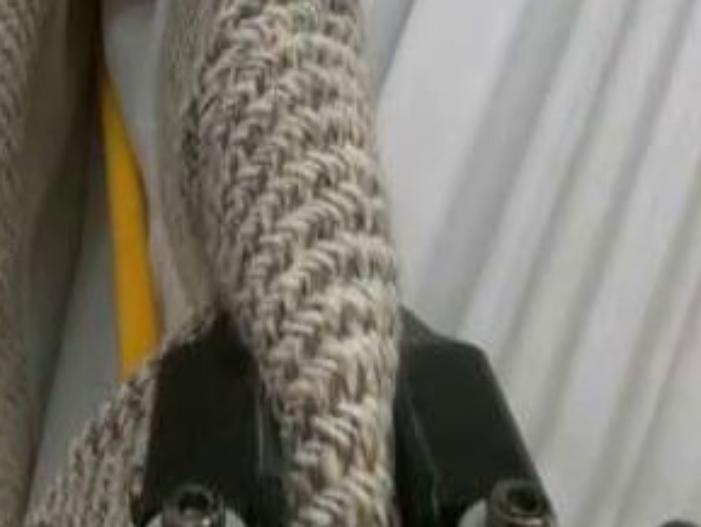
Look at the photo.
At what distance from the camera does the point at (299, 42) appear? 127 mm
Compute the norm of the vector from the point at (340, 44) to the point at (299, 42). 7 mm
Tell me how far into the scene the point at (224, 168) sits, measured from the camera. 119 mm
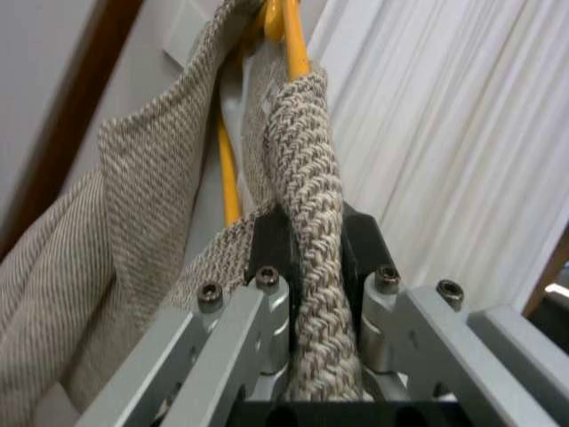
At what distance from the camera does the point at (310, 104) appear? 130 mm
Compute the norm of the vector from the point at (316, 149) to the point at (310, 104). 18 mm
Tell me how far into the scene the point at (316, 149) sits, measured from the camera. 122 mm
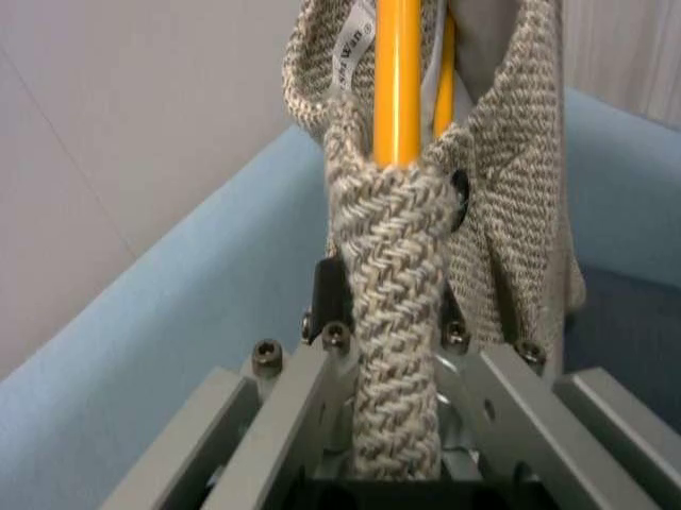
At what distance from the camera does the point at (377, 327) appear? 101 mm
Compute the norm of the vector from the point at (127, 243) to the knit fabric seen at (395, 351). 515 mm
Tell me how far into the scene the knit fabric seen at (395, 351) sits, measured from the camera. 100 mm
